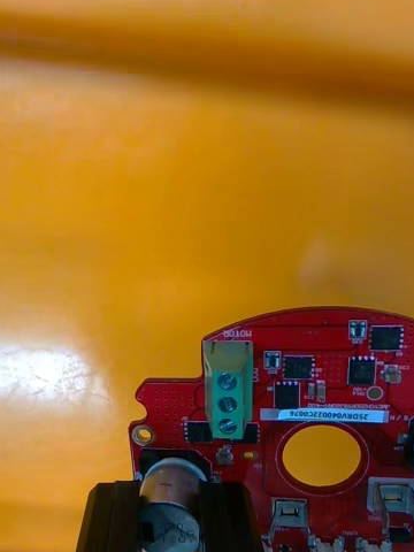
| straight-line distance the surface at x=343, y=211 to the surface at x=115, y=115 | 9.2 cm |
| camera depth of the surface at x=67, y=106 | 15.5 cm |
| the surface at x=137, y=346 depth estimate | 19.8 cm |
